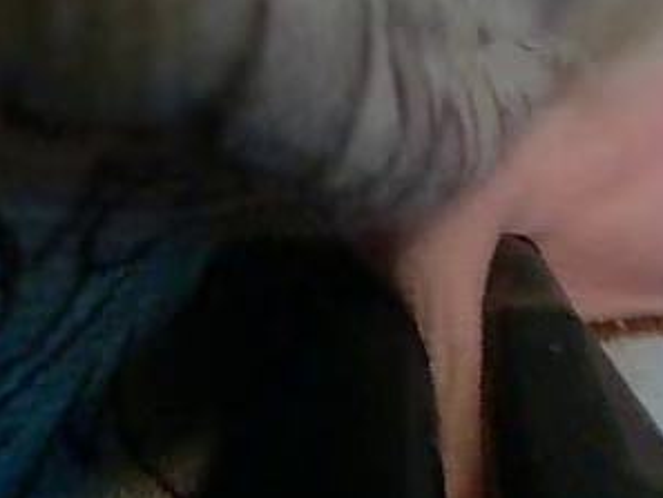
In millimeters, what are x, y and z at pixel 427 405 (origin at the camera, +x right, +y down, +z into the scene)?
(7, 12, 70)

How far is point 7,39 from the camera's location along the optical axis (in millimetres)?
85

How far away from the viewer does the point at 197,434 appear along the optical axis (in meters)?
0.081

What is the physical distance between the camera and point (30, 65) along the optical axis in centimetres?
8.7

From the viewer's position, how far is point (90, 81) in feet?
0.292

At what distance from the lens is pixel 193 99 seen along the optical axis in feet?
0.306

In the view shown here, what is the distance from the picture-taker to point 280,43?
0.098 m

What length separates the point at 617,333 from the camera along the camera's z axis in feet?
0.312

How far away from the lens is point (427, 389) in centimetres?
7.2

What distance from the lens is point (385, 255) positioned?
0.088 meters
